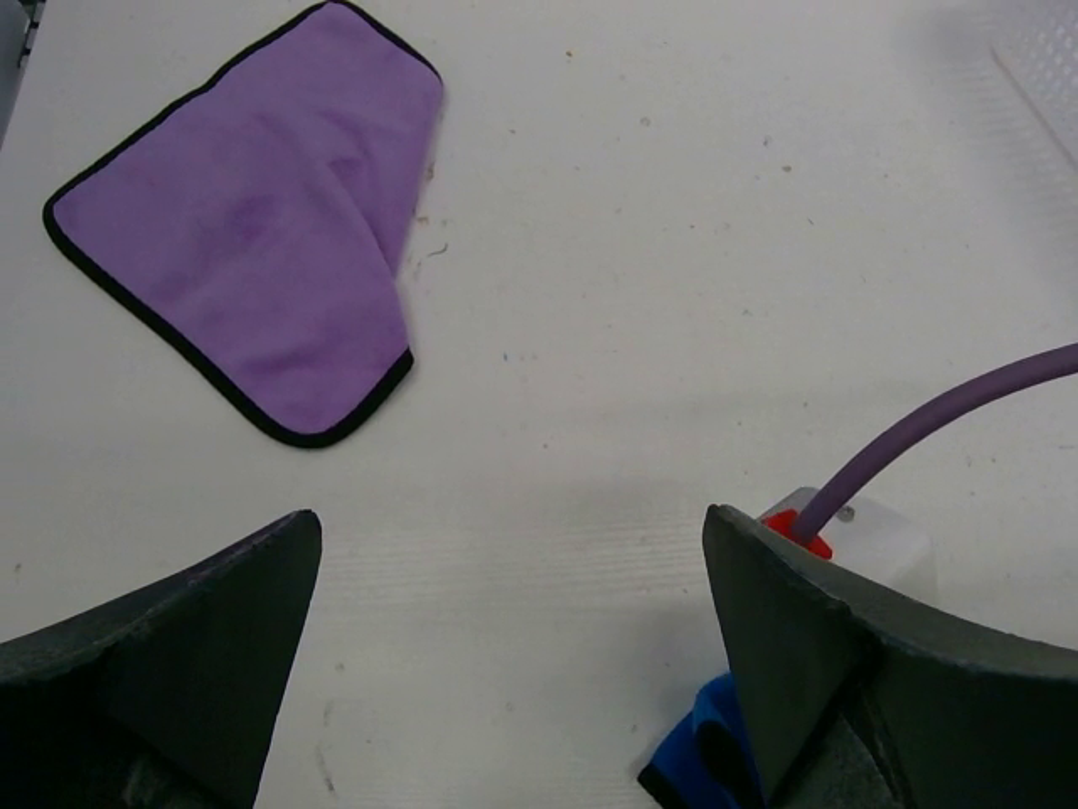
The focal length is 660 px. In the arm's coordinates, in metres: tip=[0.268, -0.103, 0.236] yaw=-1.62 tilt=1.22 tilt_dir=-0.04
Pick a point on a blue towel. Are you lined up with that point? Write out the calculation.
Blue towel: pixel (701, 767)
Spot straight below the gripper: (532, 608)
Gap right in the image ~ 0.083 m
Gap up in the image ~ -0.075 m
Image right, in the arm's axes = (cos(yaw), sin(yaw)) = (cos(-1.62), sin(-1.62)) = (-0.049, -0.999)
Image up, in the arm's axes = (-sin(yaw), cos(yaw)) = (0.999, -0.049)
Move = gap right * image right + gap up * image up = 0.083 * (-0.049, -0.999) + (-0.075) * (0.999, -0.049) = (-0.079, -0.079) m
Goal = tip + move = (0.268, -0.103) + (-0.079, -0.079) = (0.189, -0.182) m
Distance to move = sqrt((-0.079)**2 + (-0.079)**2) = 0.112 m
Lined up (within 0.02 m)? 0.112 >= 0.02, so no
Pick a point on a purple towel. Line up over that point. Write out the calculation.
Purple towel: pixel (245, 223)
Spot straight below the gripper: (532, 608)
Gap right in the image ~ -0.195 m
Gap up in the image ~ 0.246 m
Image right, in the arm's axes = (cos(yaw), sin(yaw)) = (cos(-1.62), sin(-1.62)) = (-0.049, -0.999)
Image up, in the arm's axes = (-sin(yaw), cos(yaw)) = (0.999, -0.049)
Move = gap right * image right + gap up * image up = -0.195 * (-0.049, -0.999) + 0.246 * (0.999, -0.049) = (0.255, 0.183) m
Goal = tip + move = (0.268, -0.103) + (0.255, 0.183) = (0.523, 0.080) m
Distance to move = sqrt(0.255**2 + 0.183**2) = 0.314 m
Lined up to begin with (within 0.02 m)? 0.314 >= 0.02, so no
